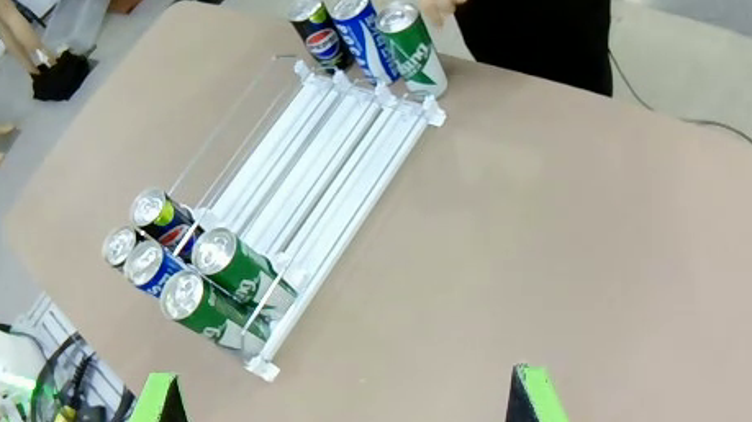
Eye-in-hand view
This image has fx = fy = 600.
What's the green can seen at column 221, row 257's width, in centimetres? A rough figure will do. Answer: About 5cm
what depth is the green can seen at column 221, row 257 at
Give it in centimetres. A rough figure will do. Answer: About 56cm
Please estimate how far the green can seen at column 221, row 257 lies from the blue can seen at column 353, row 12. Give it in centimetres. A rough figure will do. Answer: About 34cm
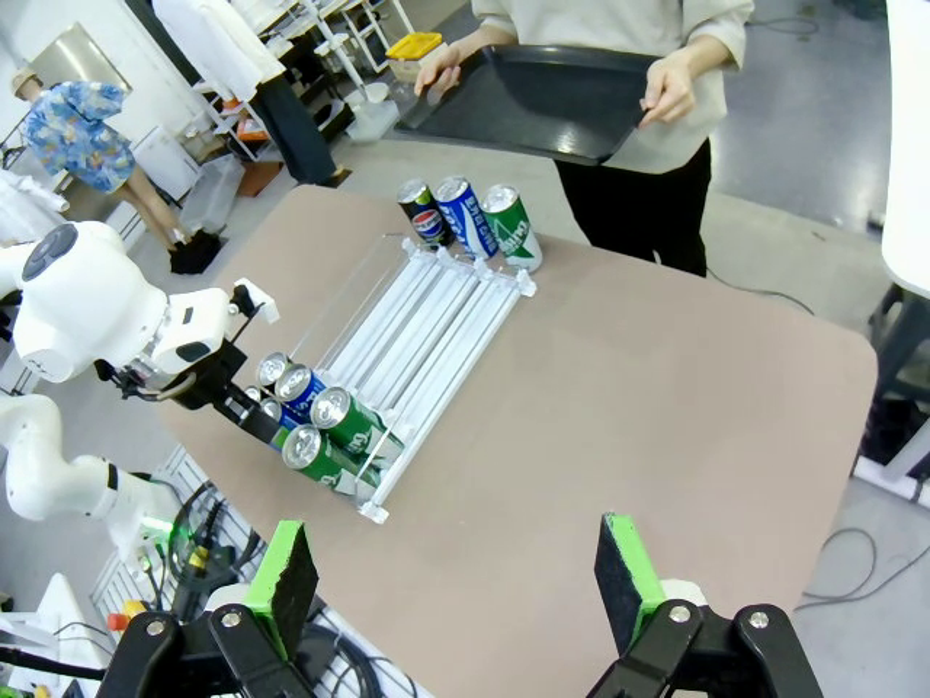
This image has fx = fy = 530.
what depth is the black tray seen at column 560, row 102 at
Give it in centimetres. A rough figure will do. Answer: About 71cm
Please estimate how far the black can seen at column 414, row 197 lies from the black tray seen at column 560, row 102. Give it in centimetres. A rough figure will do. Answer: About 26cm
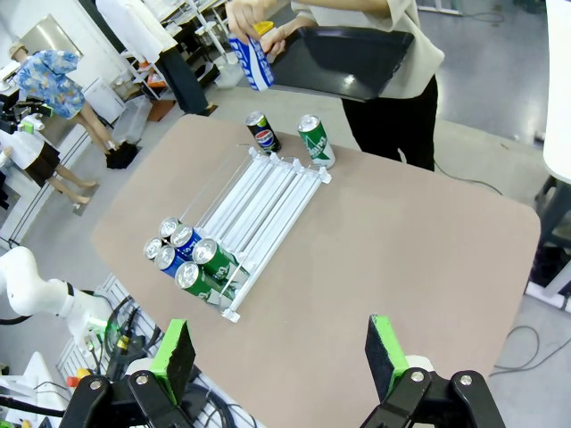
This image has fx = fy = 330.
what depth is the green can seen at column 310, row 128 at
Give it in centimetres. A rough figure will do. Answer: About 65cm
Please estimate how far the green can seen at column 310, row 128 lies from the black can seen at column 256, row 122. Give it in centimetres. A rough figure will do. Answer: About 17cm
